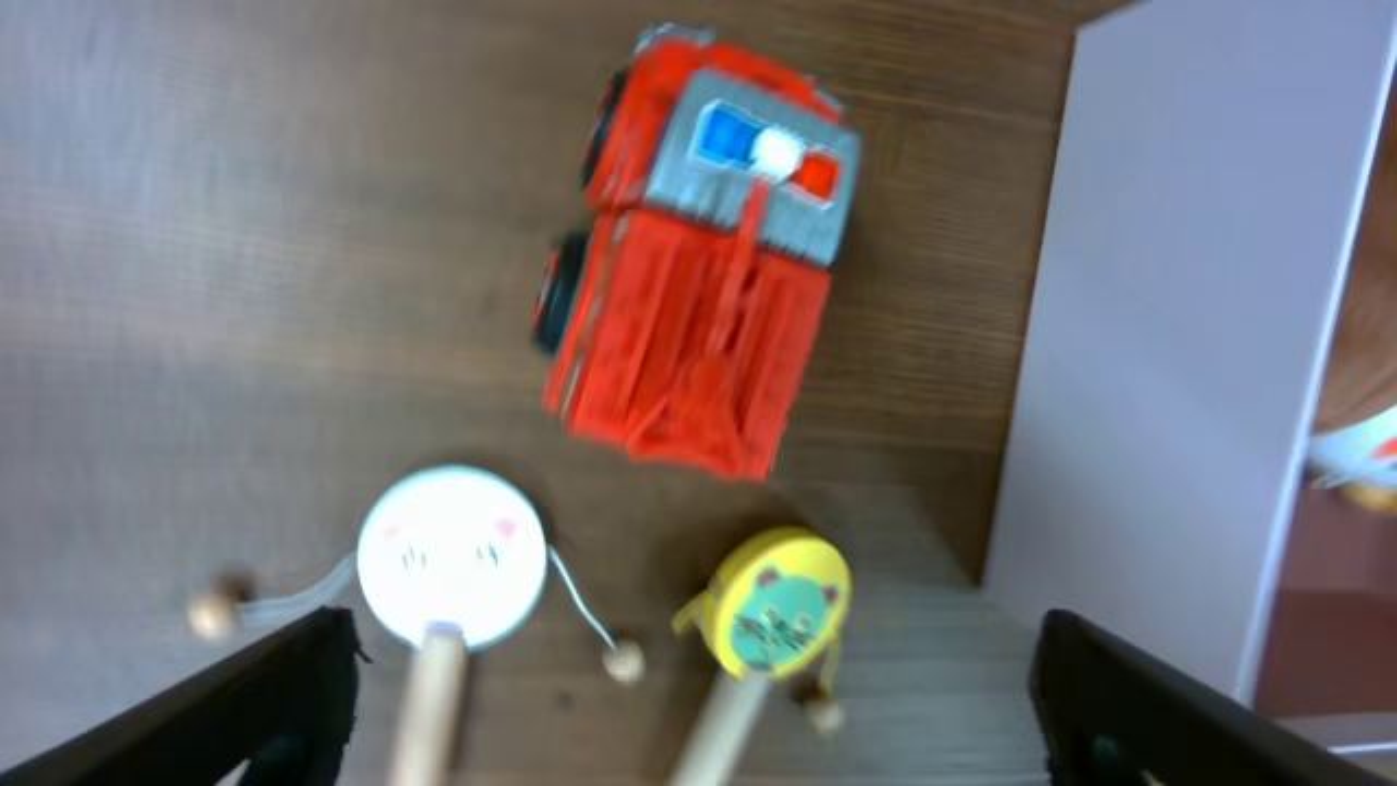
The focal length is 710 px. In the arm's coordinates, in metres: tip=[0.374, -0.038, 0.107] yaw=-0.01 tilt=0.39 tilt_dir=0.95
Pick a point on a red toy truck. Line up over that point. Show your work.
Red toy truck: pixel (682, 295)
Going straight down, the gripper lands at: (604, 452)
Offset right in the picture ~ 0.010 m
Offset up in the picture ~ 0.046 m
Picture right, in the arm's axes = (cos(yaw), sin(yaw)) = (cos(-0.01), sin(-0.01)) = (1.000, -0.010)
Picture up, in the arm's axes = (-sin(yaw), cos(yaw)) = (0.010, 1.000)
Move = offset right * picture right + offset up * picture up = 0.010 * (1.000, -0.010) + 0.046 * (0.010, 1.000) = (0.010, 0.046) m
New position = tip + move = (0.374, -0.038) + (0.010, 0.046) = (0.384, 0.008) m
Length of the move = sqrt(0.010**2 + 0.046**2) = 0.047 m
Lined up before moving (within 0.02 m)? 0.047 >= 0.02, so no
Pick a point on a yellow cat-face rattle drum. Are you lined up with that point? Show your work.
Yellow cat-face rattle drum: pixel (769, 612)
Going straight down, the gripper lands at: (604, 452)
Offset right in the picture ~ 0.047 m
Offset up in the picture ~ -0.048 m
Picture right, in the arm's axes = (cos(yaw), sin(yaw)) = (cos(-0.01), sin(-0.01)) = (1.000, -0.010)
Picture up, in the arm's axes = (-sin(yaw), cos(yaw)) = (0.010, 1.000)
Move = offset right * picture right + offset up * picture up = 0.047 * (1.000, -0.010) + (-0.048) * (0.010, 1.000) = (0.047, -0.048) m
New position = tip + move = (0.374, -0.038) + (0.047, -0.048) = (0.421, -0.086) m
Length of the move = sqrt(0.047**2 + (-0.048)**2) = 0.067 m
Lined up (within 0.02 m)? 0.067 >= 0.02, so no
